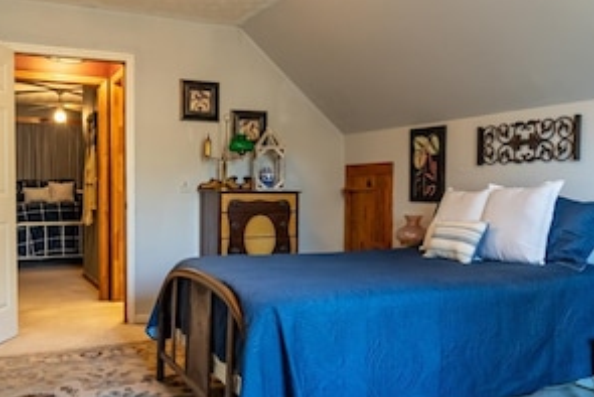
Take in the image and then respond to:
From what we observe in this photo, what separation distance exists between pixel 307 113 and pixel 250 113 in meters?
0.56

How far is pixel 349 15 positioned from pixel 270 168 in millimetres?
1728

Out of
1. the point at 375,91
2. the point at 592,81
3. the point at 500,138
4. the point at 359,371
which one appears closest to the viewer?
the point at 359,371

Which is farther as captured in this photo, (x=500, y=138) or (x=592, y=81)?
(x=500, y=138)

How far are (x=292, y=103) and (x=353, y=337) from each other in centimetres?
362

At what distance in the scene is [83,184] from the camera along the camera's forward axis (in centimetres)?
878

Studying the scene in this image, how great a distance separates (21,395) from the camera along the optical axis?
333cm

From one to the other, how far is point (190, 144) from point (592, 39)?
327 centimetres

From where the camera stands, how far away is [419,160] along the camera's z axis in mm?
4922

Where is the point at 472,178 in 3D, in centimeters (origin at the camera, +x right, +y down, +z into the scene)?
(126, -14, 444)

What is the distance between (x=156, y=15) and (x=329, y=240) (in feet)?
8.10

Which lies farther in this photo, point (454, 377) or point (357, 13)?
point (357, 13)

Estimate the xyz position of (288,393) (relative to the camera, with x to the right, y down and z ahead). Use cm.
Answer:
(-3, 73, 230)

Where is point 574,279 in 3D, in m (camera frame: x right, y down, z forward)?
(1.38, 0.40, 3.01)

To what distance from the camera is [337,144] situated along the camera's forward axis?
234 inches

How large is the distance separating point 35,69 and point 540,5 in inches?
186

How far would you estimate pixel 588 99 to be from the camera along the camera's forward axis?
3556 millimetres

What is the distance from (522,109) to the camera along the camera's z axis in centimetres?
402

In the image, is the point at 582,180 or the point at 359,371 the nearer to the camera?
the point at 359,371

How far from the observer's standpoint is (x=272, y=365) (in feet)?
7.47

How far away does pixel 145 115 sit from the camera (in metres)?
5.21

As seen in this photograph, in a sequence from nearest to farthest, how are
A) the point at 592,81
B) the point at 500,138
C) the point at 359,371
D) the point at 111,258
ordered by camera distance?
the point at 359,371
the point at 592,81
the point at 500,138
the point at 111,258

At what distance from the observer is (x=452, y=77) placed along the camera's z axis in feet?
13.8
